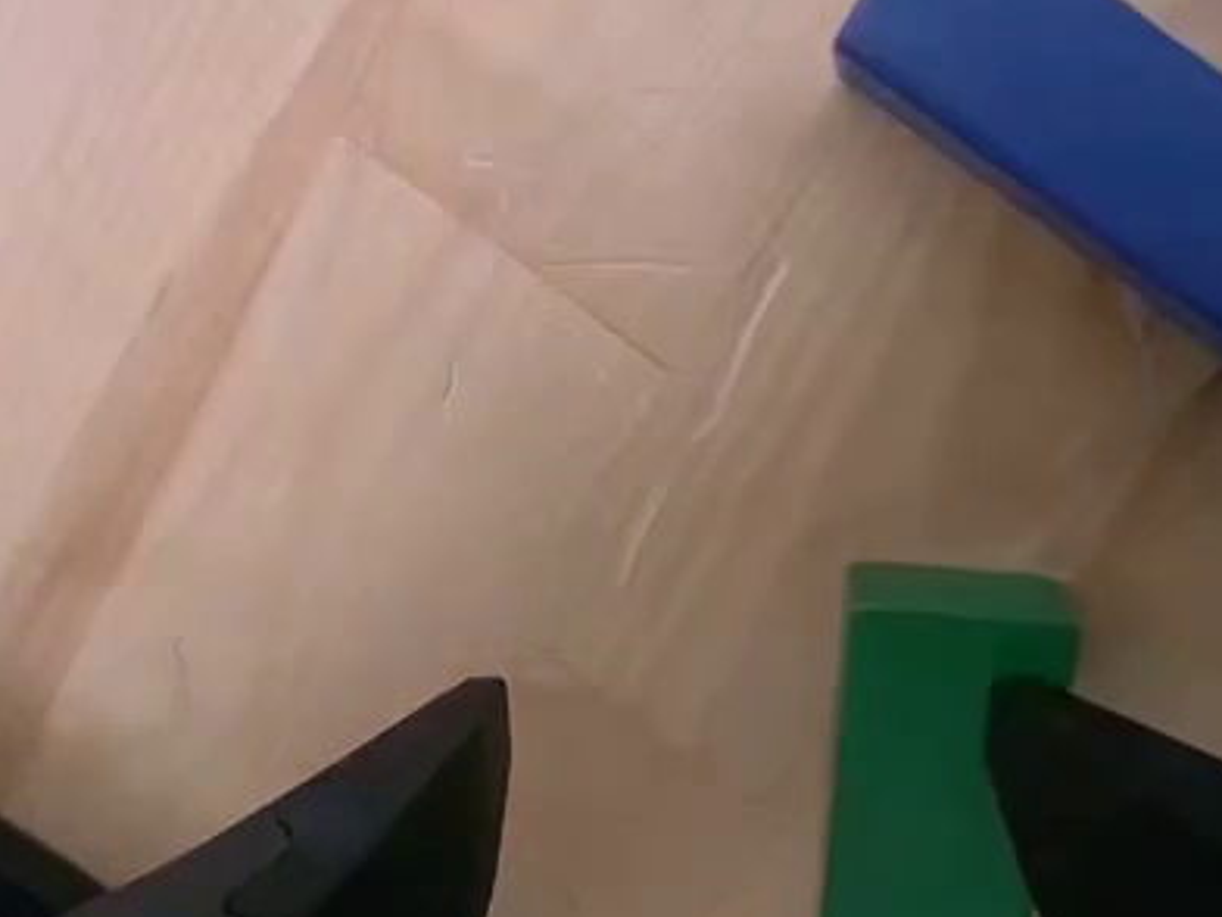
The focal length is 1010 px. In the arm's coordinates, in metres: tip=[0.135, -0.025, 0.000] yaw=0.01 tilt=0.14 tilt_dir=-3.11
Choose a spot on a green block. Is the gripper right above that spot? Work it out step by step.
Green block: pixel (949, 628)
Where the gripper would land: (751, 669)
Gap right in the picture ≈ 0.020 m
Gap up in the picture ≈ 0.013 m
Picture right, in the arm's axes = (cos(yaw), sin(yaw)) = (cos(0.01), sin(0.01)) = (1.000, 0.010)
Picture up, in the arm's axes = (-sin(yaw), cos(yaw)) = (-0.010, 1.000)
Move = gap right · picture right + gap up · picture up = 0.020 · (1.000, 0.010) + 0.013 · (-0.010, 1.000) = (0.020, 0.013) m
Goal = tip + move = (0.135, -0.025) + (0.020, 0.013) = (0.155, -0.012) m
Distance to move = √(0.020² + 0.013²) = 0.024 m
Lined up (within 0.02 m)? 0.024 ≥ 0.02, so no
